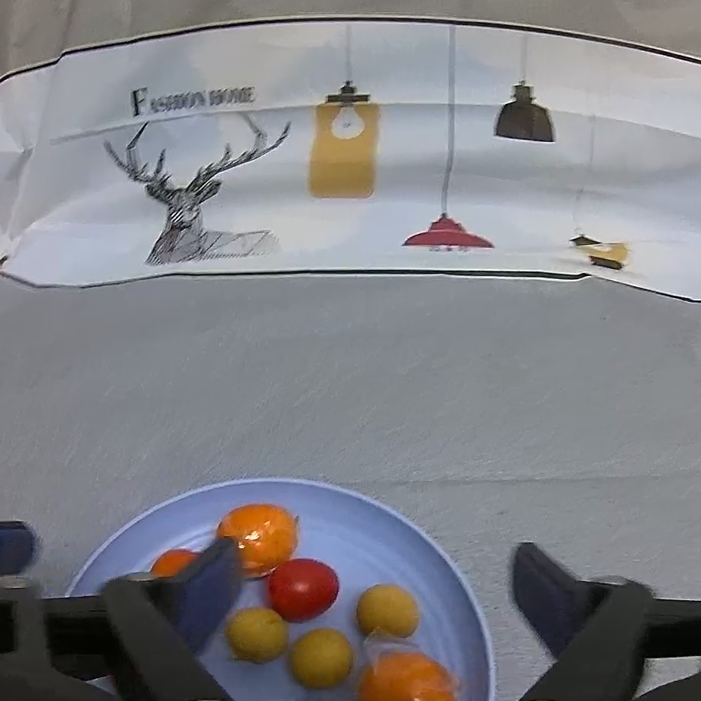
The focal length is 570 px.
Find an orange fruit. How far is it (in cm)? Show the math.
Position in the image: (266, 532)
Edges: (242, 506), (282, 562)
Size in the image = √((282 − 242)² + (562 − 506)²) = 69 px
Real size ≈ 3.3 cm
Depth = focal length × real size ÷ size in the image = 570 × 3.3 ÷ 69 = 27.3 cm
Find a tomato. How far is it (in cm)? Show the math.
Position in the image: (304, 588)
Edges: (279, 565), (324, 611)
Size in the image = √((324 − 279)² + (611 − 565)²) = 64 px
Real size ≈ 2.9 cm
Depth = focal length × real size ÷ size in the image = 570 × 2.9 ÷ 64 = 25.8 cm
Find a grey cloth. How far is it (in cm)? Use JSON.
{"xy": [678, 446], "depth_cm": 34.2}
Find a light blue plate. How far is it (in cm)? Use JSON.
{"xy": [351, 532], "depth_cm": 28.5}
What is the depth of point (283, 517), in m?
0.272
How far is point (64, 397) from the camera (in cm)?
36.3
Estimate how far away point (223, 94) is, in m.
0.486
